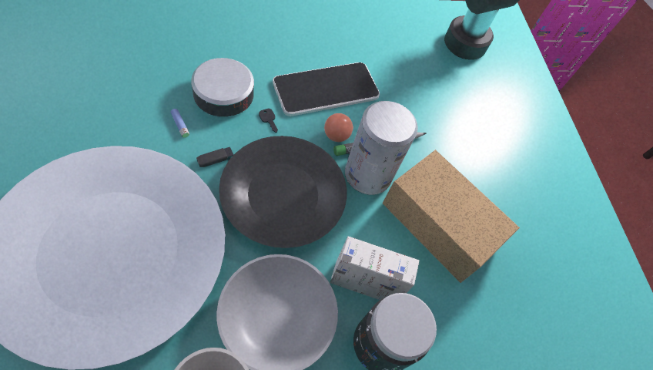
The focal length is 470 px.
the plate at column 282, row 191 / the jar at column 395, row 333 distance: 24.2 cm
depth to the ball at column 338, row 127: 63.1 cm
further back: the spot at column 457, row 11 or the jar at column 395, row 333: The spot at column 457, row 11
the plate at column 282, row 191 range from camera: 60.7 cm
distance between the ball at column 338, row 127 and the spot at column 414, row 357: 31.4 cm
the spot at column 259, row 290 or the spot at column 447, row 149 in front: The spot at column 259, row 290
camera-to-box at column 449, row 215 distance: 56.1 cm
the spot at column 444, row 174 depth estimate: 58.9 cm
